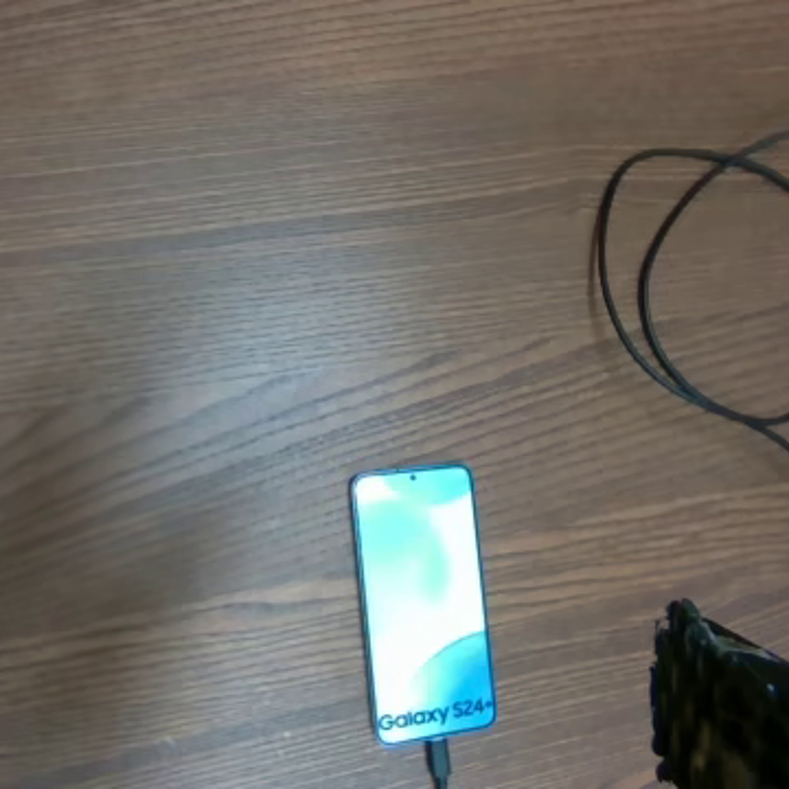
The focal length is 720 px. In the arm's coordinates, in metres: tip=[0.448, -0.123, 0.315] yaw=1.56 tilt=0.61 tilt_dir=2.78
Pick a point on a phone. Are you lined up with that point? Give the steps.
Phone: pixel (413, 502)
Where the gripper would land if lowered vertically: (189, 513)
Error right in the image ~ 0.130 m
Error up in the image ~ 0.006 m
Image right, in the arm's axes = (cos(yaw), sin(yaw)) = (cos(1.56), sin(1.56)) = (0.011, 1.000)
Image up, in the arm's axes = (-sin(yaw), cos(yaw)) = (-1.000, 0.011)
Move = error right * image right + error up * image up = 0.130 * (0.011, 1.000) + 0.006 * (-1.000, 0.011) = (-0.005, 0.130) m
Target = tip + move = (0.448, -0.123) + (-0.005, 0.130) = (0.443, 0.007) m
Distance to move = sqrt((-0.005)**2 + 0.130**2) = 0.130 m
Lined up (within 0.02 m)? 0.130 >= 0.02, so no
